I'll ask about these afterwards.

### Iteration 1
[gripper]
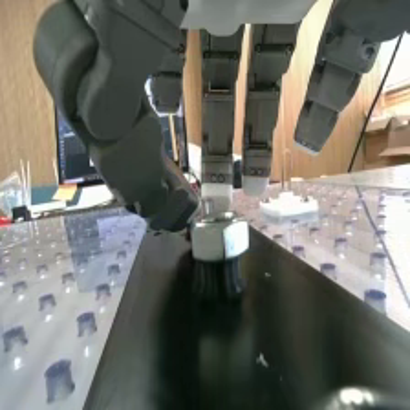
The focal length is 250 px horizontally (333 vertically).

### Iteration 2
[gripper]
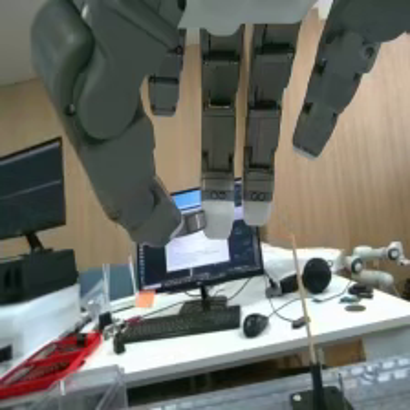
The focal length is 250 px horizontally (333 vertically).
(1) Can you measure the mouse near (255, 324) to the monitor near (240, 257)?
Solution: 30.9 cm
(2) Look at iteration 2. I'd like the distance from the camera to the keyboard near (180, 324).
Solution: 87.0 cm
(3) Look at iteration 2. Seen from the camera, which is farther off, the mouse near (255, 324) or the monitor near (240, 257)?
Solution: the monitor
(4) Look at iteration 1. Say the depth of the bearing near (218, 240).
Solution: 7.6 cm
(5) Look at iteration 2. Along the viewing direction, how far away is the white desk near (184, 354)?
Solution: 70.2 cm
